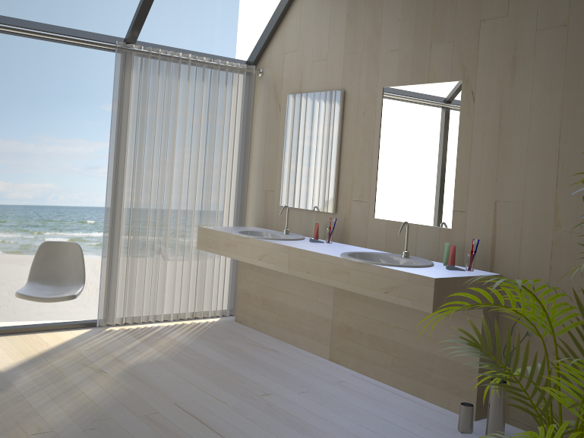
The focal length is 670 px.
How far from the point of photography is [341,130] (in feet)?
15.4

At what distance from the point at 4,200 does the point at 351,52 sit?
1146 cm

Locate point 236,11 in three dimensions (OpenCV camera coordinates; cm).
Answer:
(-129, -485, 1542)

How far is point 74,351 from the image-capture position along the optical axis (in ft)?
14.3

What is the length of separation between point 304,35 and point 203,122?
105 cm

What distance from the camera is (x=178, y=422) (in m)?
3.32

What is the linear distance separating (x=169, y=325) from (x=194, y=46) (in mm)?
11123

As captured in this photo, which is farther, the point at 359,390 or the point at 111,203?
the point at 111,203

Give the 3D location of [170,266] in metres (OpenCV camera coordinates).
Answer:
(-0.94, 0.36, 5.25)

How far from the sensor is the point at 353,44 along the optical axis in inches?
182

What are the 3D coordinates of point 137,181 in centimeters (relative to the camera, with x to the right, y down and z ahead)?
(-115, -28, 502)

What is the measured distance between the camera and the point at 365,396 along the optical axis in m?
3.90

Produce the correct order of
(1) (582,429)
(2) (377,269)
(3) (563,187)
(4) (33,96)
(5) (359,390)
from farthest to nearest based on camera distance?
(4) (33,96), (5) (359,390), (2) (377,269), (3) (563,187), (1) (582,429)

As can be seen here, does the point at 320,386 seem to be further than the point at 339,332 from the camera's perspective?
No

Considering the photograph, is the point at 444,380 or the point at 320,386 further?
the point at 320,386

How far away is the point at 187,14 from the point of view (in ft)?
49.6

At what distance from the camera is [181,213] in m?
5.26

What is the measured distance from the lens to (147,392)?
146 inches

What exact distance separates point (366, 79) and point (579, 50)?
1.54 m

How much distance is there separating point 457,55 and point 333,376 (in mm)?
2087

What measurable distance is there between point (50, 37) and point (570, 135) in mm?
3348

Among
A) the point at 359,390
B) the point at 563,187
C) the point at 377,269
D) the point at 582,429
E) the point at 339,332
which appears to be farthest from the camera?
the point at 339,332

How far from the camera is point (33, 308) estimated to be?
14.5m
